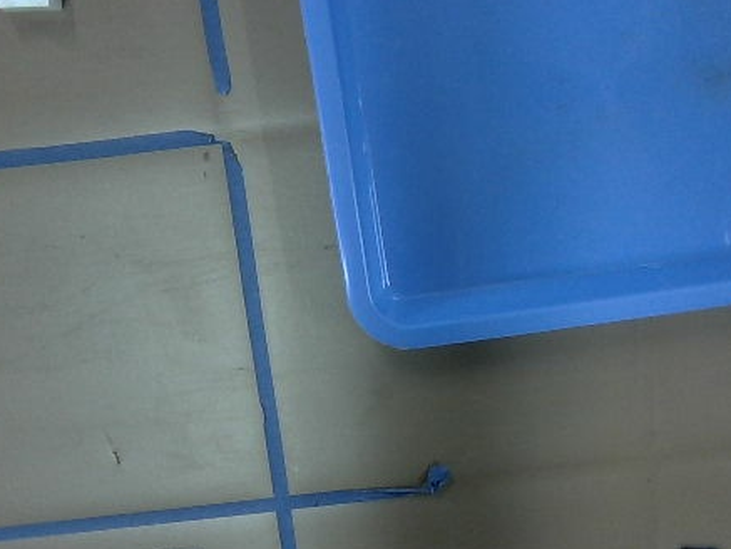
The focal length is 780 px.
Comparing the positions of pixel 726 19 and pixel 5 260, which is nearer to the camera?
pixel 726 19

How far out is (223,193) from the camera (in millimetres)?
469

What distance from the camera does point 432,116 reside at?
45.5 centimetres

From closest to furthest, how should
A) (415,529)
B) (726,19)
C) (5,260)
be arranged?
(726,19), (5,260), (415,529)

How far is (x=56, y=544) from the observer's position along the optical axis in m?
0.519

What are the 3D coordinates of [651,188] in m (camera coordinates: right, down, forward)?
(0.171, -0.052, 0.462)

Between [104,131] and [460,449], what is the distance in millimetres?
295

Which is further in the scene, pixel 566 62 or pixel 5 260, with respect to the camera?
pixel 5 260

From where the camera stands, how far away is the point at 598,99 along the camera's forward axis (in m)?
0.451

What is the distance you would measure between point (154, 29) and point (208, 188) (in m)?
0.095

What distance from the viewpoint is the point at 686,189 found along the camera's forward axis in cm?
46.1

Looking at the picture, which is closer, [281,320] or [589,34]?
[589,34]

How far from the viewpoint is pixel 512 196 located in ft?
1.524

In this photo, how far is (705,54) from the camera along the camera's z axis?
0.445 metres

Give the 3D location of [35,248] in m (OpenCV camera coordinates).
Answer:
(-0.200, -0.016, 0.477)

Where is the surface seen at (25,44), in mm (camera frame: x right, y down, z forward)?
(-196, -133, 453)

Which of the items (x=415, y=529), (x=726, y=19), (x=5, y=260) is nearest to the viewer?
(x=726, y=19)

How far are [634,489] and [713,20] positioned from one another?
0.295 m

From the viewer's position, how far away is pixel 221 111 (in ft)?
1.505

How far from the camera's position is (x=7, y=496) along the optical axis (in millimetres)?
512

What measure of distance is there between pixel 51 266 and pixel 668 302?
14.56 inches

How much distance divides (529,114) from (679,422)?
22.1 cm

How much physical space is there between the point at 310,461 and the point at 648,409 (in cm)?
22.0
